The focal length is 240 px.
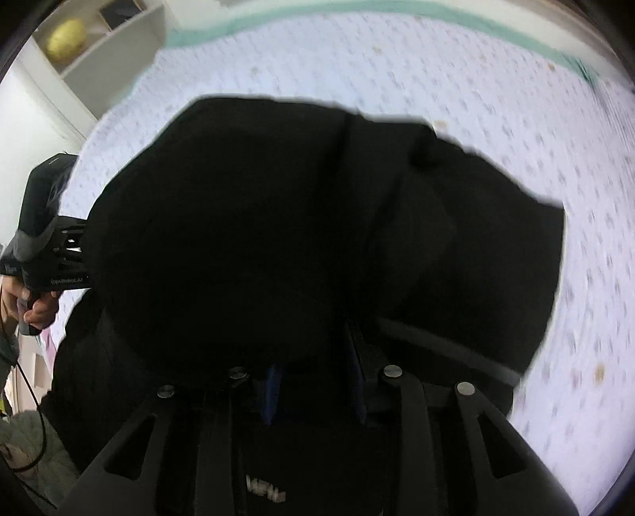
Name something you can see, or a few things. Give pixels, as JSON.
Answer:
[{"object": "dotted bedsheet", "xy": [495, 99]}, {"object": "yellow ball", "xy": [66, 40]}]

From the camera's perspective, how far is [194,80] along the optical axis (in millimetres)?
467

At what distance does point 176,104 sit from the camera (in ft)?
1.467

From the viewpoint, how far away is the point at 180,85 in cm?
48.5

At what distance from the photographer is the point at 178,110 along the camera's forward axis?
0.432 metres
